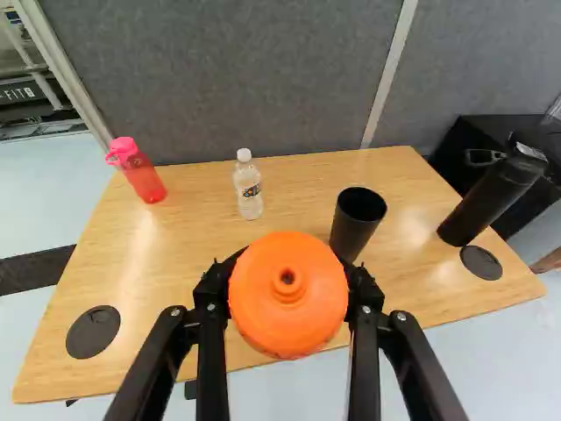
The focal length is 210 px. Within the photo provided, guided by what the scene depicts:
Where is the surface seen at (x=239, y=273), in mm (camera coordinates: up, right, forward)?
(-30, -27, 116)

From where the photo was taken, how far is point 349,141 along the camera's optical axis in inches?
30.80

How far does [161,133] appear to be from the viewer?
0.637 metres

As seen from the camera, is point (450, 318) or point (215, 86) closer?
point (450, 318)

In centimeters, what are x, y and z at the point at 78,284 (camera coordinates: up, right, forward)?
(-13.7, -44.0, 43.1)

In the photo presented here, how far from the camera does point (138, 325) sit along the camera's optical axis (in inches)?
15.20

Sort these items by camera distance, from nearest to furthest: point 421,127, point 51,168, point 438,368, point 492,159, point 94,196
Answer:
point 438,368 → point 492,159 → point 421,127 → point 94,196 → point 51,168

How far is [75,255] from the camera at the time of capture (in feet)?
1.550

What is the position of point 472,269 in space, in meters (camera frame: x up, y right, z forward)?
(-0.114, 0.420, 0.469)

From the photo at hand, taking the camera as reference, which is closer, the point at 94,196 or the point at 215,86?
the point at 215,86

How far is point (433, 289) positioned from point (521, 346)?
966 mm

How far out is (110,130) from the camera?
0.599 m

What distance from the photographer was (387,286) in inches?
17.45

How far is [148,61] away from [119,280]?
0.519m

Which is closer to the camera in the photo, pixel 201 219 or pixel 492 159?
pixel 492 159

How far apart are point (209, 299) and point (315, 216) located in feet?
1.524

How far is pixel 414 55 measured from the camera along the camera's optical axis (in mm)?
601

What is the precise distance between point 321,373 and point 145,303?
29.54 inches

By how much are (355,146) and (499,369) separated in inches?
43.62

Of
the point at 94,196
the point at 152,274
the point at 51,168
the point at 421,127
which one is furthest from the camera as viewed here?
the point at 51,168

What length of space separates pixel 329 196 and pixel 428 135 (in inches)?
21.79

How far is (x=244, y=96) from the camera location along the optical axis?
0.605m

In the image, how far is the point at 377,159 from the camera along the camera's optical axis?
74.4 centimetres
